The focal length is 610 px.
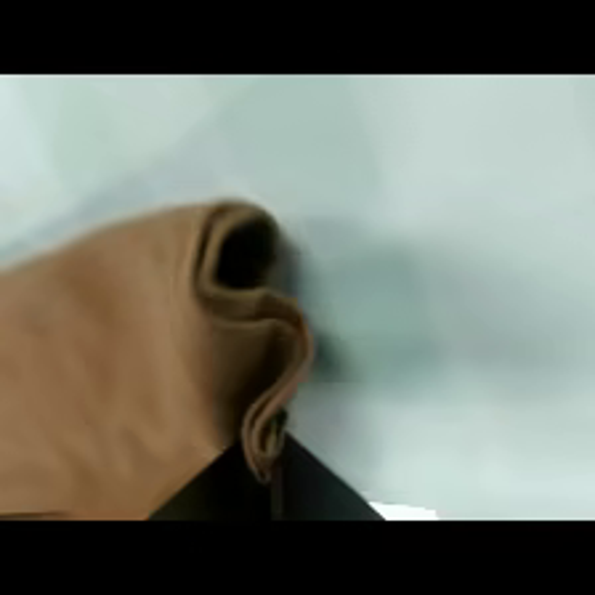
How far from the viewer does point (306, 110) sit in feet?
0.480

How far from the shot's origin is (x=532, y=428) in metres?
0.148

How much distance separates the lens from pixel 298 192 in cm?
15.6

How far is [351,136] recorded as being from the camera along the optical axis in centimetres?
13.9

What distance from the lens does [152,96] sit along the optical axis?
0.170 meters

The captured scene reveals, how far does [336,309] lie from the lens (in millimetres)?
169

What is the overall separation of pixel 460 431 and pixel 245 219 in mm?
80

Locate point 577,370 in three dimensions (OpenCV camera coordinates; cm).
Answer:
(7.0, 0.9, 13.5)

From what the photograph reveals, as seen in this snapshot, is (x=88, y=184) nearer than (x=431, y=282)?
No

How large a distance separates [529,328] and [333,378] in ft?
0.199

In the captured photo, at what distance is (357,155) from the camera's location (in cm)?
14.1

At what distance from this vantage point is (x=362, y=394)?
0.177m

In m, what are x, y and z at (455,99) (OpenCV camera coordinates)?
(0.041, -0.048, 0.125)

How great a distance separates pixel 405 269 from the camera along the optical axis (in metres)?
0.150

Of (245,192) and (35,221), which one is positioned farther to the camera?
(35,221)

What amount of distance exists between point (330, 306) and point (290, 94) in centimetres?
5.7

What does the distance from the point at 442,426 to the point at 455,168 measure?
0.070 metres

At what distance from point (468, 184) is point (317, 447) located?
0.101 meters

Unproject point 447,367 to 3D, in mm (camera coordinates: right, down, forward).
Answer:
(48, 10, 155)

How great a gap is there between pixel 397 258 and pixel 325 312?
0.097ft
